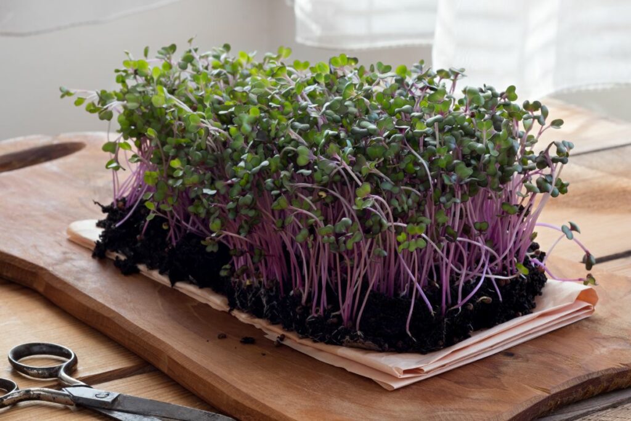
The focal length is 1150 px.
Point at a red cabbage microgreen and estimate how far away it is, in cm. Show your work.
Pixel: (338, 174)
Edges: (61, 94), (577, 227)
Span in pixels = √((577 - 61)² + (227 - 94)²) = 533 px
Physical span ≈ 23.8 cm
Distance = focal length × physical span / span in pixels = 1150 × 23.8 / 533 = 51.4 cm
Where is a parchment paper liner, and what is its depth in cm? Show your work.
Pixel: (400, 363)
Edges: (71, 238), (590, 314)
Span in pixels = √((590 - 71)² + (314 - 238)²) = 525 px
Physical span ≈ 23.0 cm
Distance = focal length × physical span / span in pixels = 1150 × 23.0 / 525 = 50.4 cm
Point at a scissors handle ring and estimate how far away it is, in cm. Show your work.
Pixel: (45, 370)
Edges: (8, 352), (83, 383)
Span in pixels = √((83 - 8)² + (383 - 352)²) = 81 px
Physical span ≈ 3.5 cm
Distance = focal length × physical span / span in pixels = 1150 × 3.5 / 81 = 49.7 cm
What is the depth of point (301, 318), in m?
0.51
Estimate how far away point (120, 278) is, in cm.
58.8
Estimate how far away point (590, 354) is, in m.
0.50
